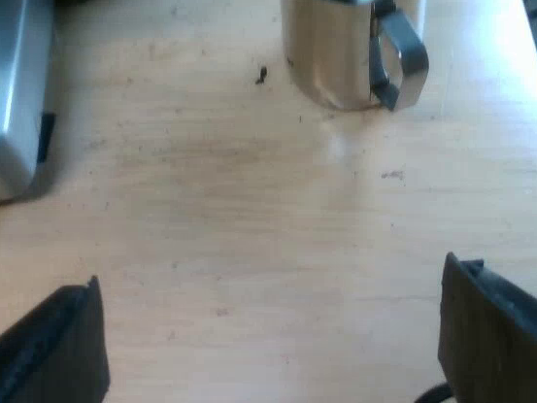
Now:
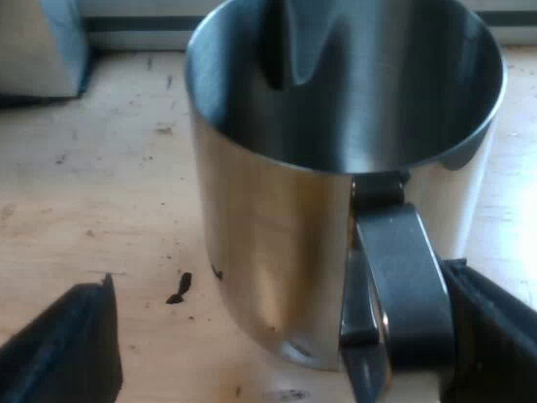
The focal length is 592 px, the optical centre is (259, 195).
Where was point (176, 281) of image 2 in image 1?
[258, 72]
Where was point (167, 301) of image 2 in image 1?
[255, 82]
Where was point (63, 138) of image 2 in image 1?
out of view
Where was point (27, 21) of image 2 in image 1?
out of view
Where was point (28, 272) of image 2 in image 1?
[175, 77]
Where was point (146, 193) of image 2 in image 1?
[230, 25]
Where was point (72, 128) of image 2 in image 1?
out of view
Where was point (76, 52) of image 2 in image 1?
out of view
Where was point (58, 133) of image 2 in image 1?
out of view
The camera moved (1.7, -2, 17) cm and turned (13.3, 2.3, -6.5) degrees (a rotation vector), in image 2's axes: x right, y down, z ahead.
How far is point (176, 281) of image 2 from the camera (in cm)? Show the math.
Match in image 1: (258, 72)
Lens distortion: small
Without the rotation = (258, 72) rotated by (-13.3, -2.3, 6.5) degrees = (240, 210)
Disparity in y = 210 − 281 = -71 px
Pixels from centre = 210 − 195 = 15 px
Depth = (focal length × move down − pixels from centre × move ahead) / disparity = (592 × (-2) − 15 × 17) / (-71) = (-1184 − 255) / (-71) = -1439 / (-71) = 20.3 cm
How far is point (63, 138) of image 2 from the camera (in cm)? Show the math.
Match in image 1: out of view, so can't triangulate
Estimated depth ≈ 25.8 cm
